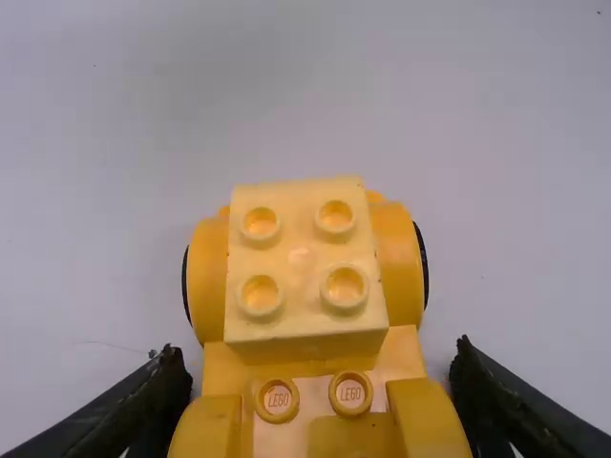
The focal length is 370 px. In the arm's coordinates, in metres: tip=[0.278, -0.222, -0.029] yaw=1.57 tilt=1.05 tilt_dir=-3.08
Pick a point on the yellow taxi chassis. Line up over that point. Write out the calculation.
Yellow taxi chassis: pixel (400, 258)
Going straight down, the gripper lands at: (315, 367)
Gap right in the image: about 0.023 m
Gap up in the image: about 0.020 m
Image right, in the arm's axes = (cos(yaw), sin(yaw)) = (cos(1.57), sin(1.57)) = (0.001, 1.000)
Image up, in the arm's axes = (-sin(yaw), cos(yaw)) = (-1.000, 0.001)
Move = gap right * image right + gap up * image up = 0.023 * (0.001, 1.000) + 0.020 * (-1.000, 0.001) = (-0.020, 0.023) m
New position = tip + move = (0.278, -0.222) + (-0.020, 0.023) = (0.258, -0.199) m
Distance to move = sqrt((-0.020)^2 + 0.023^2) = 0.030 m
Lined up before moving (within 0.02 m)? 0.030 >= 0.02, so no
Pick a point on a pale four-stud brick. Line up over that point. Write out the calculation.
Pale four-stud brick: pixel (301, 256)
Going straight down, the gripper lands at: (315, 367)
Gap right in the image: about 0.001 m
Gap up in the image: about 0.016 m
Image right, in the arm's axes = (cos(yaw), sin(yaw)) = (cos(1.57), sin(1.57)) = (0.001, 1.000)
Image up, in the arm's axes = (-sin(yaw), cos(yaw)) = (-1.000, 0.001)
Move = gap right * image right + gap up * image up = 0.001 * (0.001, 1.000) + 0.016 * (-1.000, 0.001) = (-0.016, 0.001) m
New position = tip + move = (0.278, -0.222) + (-0.016, 0.001) = (0.262, -0.221) m
Distance to move = sqrt((-0.016)^2 + 0.001^2) = 0.016 m
Lined up before moving (within 0.02 m)? 0.016 < 0.02, so yes
